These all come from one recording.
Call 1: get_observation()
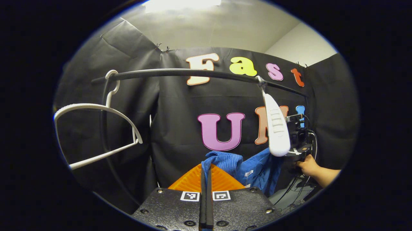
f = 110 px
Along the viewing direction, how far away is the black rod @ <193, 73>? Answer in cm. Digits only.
17.9
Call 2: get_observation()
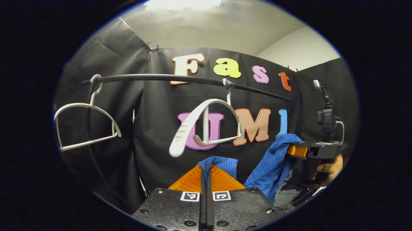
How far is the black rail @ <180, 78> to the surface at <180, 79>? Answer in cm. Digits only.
0.4
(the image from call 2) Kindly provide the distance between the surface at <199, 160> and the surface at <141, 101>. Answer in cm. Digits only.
59.9
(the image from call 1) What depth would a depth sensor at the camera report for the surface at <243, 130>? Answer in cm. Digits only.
64.0
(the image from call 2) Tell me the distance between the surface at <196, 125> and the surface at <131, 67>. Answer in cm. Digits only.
63.9
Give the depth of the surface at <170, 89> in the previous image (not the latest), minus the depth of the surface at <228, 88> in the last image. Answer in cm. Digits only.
37.8
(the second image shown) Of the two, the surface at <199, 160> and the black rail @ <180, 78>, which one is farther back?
surface at <199, 160>
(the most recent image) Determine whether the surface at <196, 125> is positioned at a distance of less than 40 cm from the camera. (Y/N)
N
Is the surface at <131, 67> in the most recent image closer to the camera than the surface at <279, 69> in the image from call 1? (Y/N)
Y
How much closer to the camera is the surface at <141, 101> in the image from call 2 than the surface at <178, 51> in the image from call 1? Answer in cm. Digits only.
13.6
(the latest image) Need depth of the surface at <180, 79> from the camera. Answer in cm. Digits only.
21.7
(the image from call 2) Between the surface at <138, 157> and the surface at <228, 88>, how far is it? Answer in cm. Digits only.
72.5
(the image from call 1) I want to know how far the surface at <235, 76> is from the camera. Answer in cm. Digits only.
21.0
